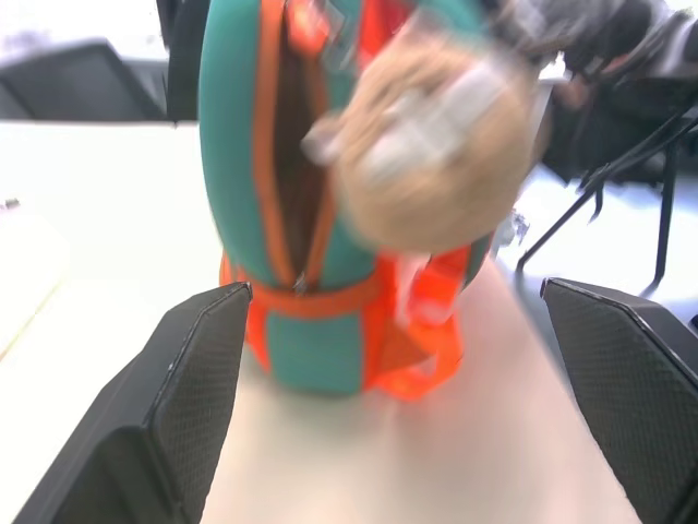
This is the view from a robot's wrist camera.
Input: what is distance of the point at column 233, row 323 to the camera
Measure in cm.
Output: Depth: 9.0 cm.
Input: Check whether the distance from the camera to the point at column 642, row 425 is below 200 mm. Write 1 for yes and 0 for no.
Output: 1
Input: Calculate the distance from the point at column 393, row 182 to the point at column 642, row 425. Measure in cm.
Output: About 8.0 cm.
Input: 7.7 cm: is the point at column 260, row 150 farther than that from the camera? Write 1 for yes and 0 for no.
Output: 1
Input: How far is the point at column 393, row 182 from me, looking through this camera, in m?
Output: I'd estimate 0.121 m.
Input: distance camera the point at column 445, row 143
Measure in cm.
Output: Maybe 11.4 cm.
